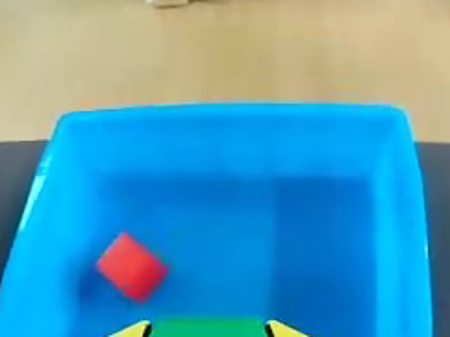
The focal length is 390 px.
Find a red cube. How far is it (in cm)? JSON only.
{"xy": [128, 265], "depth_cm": 23.3}
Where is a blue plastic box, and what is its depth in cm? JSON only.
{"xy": [282, 210], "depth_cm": 26.4}
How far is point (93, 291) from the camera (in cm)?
26.0
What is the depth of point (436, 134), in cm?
106.0
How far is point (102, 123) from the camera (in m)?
0.243
